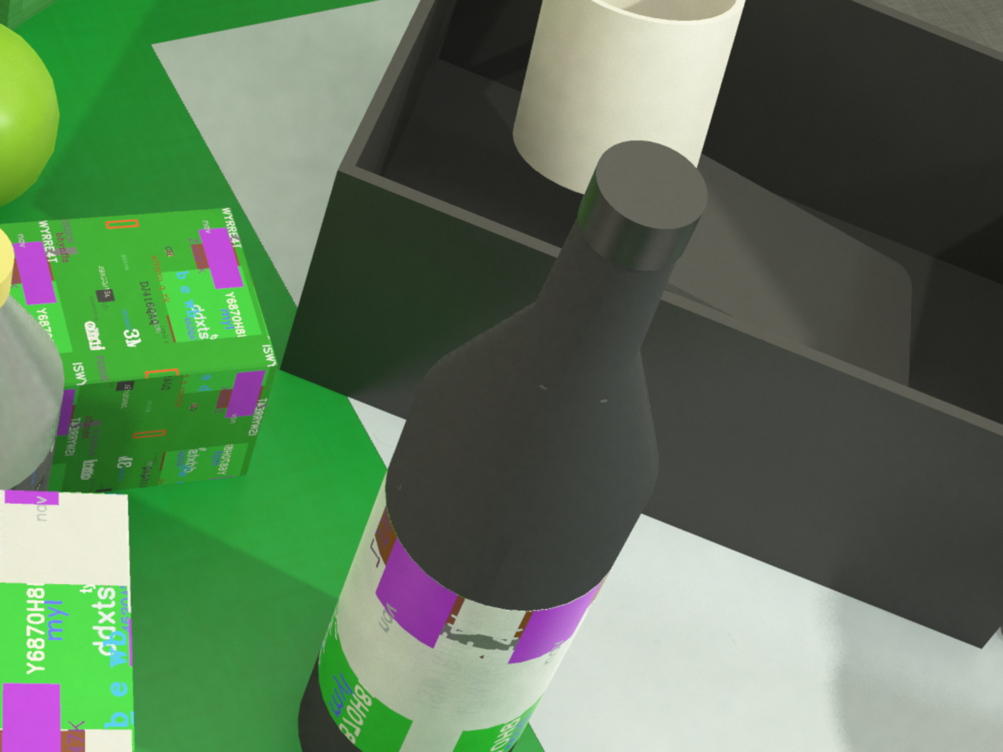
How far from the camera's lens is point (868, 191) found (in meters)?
1.002

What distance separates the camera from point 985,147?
96.5 centimetres

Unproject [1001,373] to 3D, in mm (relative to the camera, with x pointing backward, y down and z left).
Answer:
(-987, -1, -218)

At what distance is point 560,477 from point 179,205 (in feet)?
1.138

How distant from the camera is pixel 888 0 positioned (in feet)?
7.094

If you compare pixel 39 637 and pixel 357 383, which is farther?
pixel 357 383

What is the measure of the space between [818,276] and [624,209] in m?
0.383

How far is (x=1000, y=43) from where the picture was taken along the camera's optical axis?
216.7cm

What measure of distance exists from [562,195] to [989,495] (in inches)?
9.81

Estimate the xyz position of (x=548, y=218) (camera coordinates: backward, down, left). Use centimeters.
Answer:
(-97.5, -6.8, -2.0)

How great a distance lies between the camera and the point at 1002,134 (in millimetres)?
957

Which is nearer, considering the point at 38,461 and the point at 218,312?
the point at 38,461

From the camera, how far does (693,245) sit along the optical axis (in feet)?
2.972

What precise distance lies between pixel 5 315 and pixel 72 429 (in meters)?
0.138

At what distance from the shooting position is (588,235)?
0.584 metres

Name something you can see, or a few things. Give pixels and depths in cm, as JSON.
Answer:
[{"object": "bottle", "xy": [509, 490], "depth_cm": 63.8}]

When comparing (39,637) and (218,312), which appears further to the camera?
(218,312)

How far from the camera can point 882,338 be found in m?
0.949
